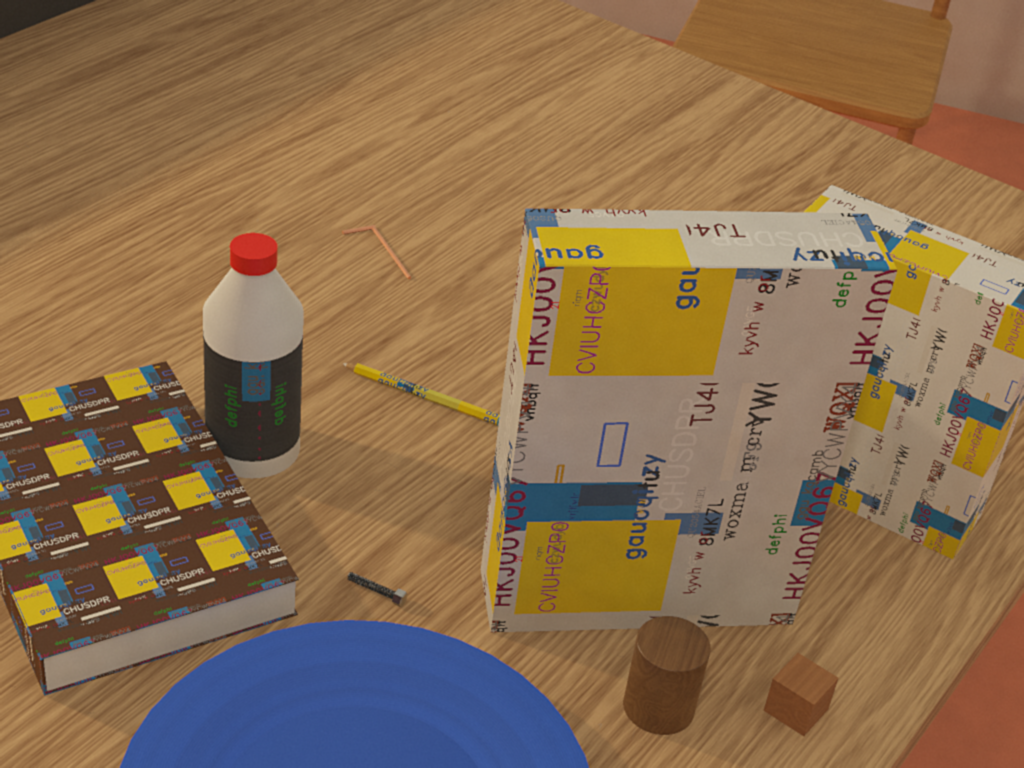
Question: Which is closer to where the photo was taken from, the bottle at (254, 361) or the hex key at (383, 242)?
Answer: the bottle

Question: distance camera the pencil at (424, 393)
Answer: about 1.215 m

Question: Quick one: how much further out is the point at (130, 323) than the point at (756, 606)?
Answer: about 0.195 m

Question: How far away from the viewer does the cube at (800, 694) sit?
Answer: about 0.992 m

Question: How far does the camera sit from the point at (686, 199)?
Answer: about 1.476 m

